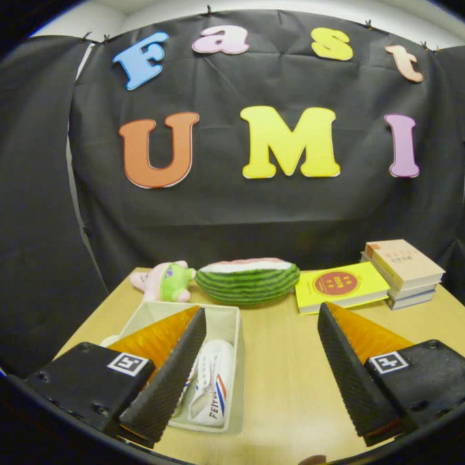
camera to the white open storage box distance pls
1. 34 centimetres 2. 74 centimetres 3. 50 centimetres
1. 34 centimetres
How long is the watermelon-slice toy in actual size?
1. 28 centimetres 2. 52 centimetres
1. 28 centimetres
camera to the yellow book distance pls
1. 111 centimetres 2. 30 centimetres 3. 212 centimetres 4. 58 centimetres
4. 58 centimetres
Looking at this photo, what's the depth of the watermelon-slice toy?
1. 36 centimetres 2. 52 centimetres
2. 52 centimetres
